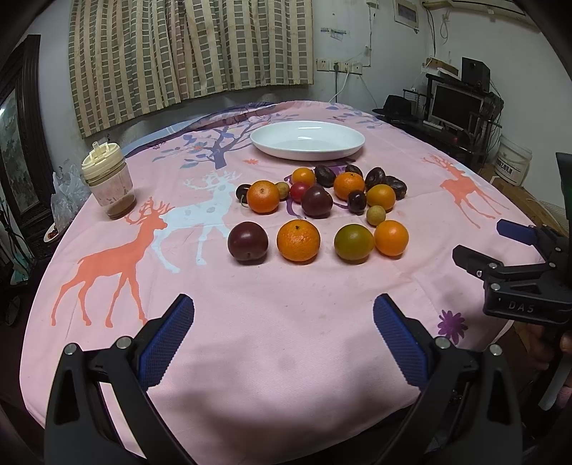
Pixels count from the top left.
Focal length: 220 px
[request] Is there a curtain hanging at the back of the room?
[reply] Yes, there is.
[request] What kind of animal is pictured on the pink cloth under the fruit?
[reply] Deer
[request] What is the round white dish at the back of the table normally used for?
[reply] It is normally used for holding or serving food.
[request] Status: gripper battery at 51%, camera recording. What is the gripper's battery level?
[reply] The gripper's battery level is 51%.
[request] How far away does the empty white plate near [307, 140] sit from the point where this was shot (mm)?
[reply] About 502 mm.
